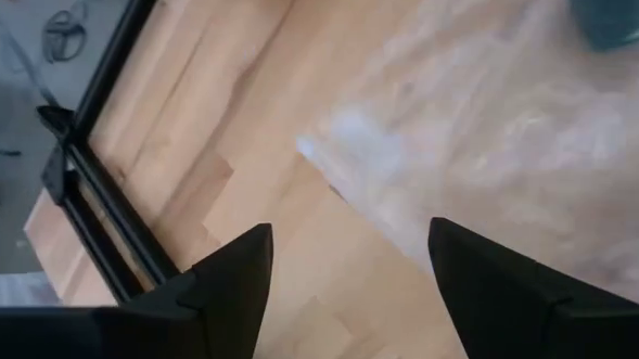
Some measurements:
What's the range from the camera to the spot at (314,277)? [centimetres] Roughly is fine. It's roughly 29 centimeters from the lens.
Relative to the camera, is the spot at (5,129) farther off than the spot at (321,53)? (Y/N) Y
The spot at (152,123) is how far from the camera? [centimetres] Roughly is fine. Its depth is about 39 centimeters.
